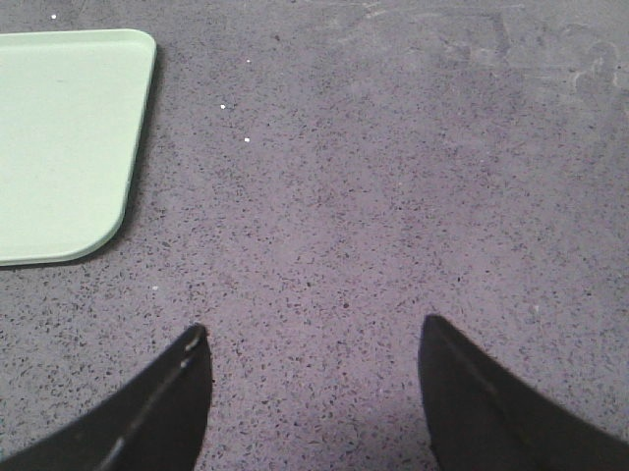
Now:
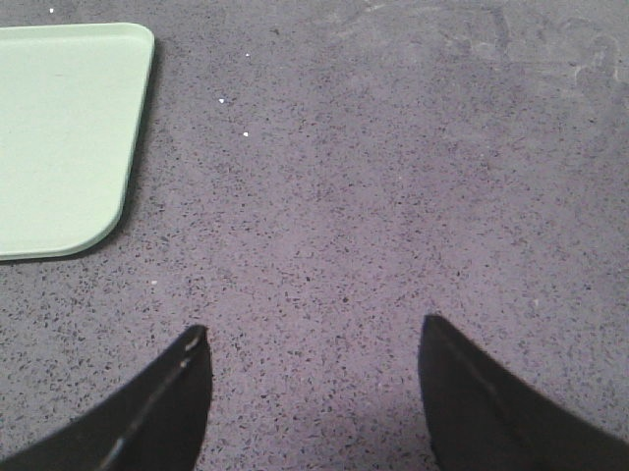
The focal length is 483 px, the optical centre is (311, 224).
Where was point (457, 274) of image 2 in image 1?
[457, 279]
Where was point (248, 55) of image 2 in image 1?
[248, 61]
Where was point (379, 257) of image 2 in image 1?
[380, 263]
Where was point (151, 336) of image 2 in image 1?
[152, 341]
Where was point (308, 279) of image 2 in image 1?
[308, 284]
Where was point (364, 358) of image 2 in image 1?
[364, 364]
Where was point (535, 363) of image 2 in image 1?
[535, 369]
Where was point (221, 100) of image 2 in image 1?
[222, 106]
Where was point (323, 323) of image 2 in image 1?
[324, 328]
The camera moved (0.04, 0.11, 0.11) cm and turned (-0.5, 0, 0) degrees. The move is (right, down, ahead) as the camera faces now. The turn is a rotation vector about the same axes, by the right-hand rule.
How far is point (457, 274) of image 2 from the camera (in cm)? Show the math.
In image 1: (457, 279)
Lens distortion: small
Corrected for the turn = (457, 279) rotated by (0.5, 0, 0) degrees = (457, 275)
Parallax in y = 275 - 274 = 1 px, too small to triangulate
Depth by eye ≈ 30.5 cm
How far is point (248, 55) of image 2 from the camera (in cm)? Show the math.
In image 1: (248, 61)
Lens distortion: small
Corrected for the turn = (248, 61) rotated by (0.5, 0, 0) degrees = (248, 56)
Parallax in y = 56 - 55 = 1 px, too small to triangulate
Depth by eye ≈ 45.3 cm
